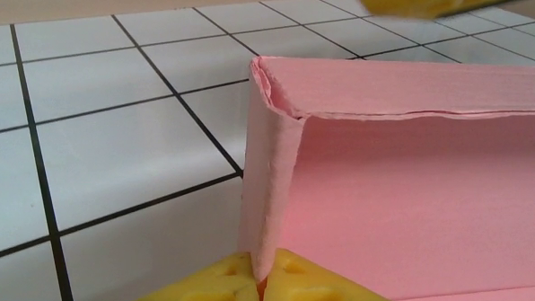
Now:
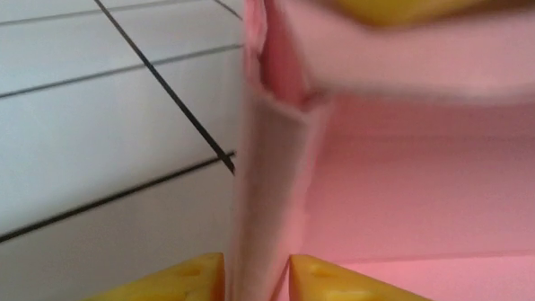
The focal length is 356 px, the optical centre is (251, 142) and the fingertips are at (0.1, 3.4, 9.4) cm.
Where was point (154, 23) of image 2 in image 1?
[180, 58]
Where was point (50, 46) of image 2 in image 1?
[94, 77]
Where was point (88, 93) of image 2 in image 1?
[127, 118]
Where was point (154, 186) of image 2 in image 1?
[183, 195]
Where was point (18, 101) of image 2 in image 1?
[70, 124]
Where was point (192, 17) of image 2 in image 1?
[212, 52]
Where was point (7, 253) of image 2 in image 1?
[72, 244]
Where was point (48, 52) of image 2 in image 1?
[92, 83]
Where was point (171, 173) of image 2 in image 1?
[196, 186]
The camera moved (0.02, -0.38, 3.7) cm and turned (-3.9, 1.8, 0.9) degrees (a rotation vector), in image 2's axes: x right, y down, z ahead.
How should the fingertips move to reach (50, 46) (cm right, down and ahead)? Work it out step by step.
Match in image 1: (94, 77)
Lens distortion: small
Corrected for the turn = (94, 77) rotated by (3.9, -1.8, -0.9) degrees = (77, 53)
Parallax in x = 77 - 50 = 27 px
Pixels from centre = 77 - 251 = -174 px
Depth = (focal length · move right - pixels from centre · move ahead) / parallax = (356 · 0.02 - (-174) · 3.7) / 27 = (7.12 - (-643.8)) / 27 = 650.92 / 27 = 24.1 cm
Right of the camera = (x - centre x) · depth / focal length = (50 - 251) · 24.1 / 356 = -13.6 cm
Down from the camera = (y - centre y) · depth / focal length = (46 - 142) · 24.1 / 356 = -6.5 cm
Offset = (right, down, depth) - fingertips = (-13.6, -6.5, 24.1) - (0.1, 3.4, 9.4) = (-13.7, -9.9, 14.7) cm
Would closing now pinch that exact spot? no
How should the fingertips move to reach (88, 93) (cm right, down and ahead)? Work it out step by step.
Match in image 1: (127, 118)
Lens distortion: small
Corrected for the turn = (127, 118) rotated by (3.9, -1.8, -0.9) degrees = (113, 95)
Parallax in x = 113 - 88 = 25 px
Pixels from centre = 113 - 251 = -138 px
Depth = (focal length · move right - pixels from centre · move ahead) / parallax = (356 · 0.02 - (-138) · 3.7) / 25 = (7.12 - (-510.6)) / 25 = 517.72 / 25 = 20.7 cm
Right of the camera = (x - centre x) · depth / focal length = (88 - 251) · 20.7 / 356 = -9.5 cm
Down from the camera = (y - centre y) · depth / focal length = (93 - 142) · 20.7 / 356 = -2.8 cm
Offset = (right, down, depth) - fingertips = (-9.5, -2.8, 20.7) - (0.1, 3.4, 9.4) = (-9.6, -6.2, 11.3) cm
Would closing now pinch that exact spot? no
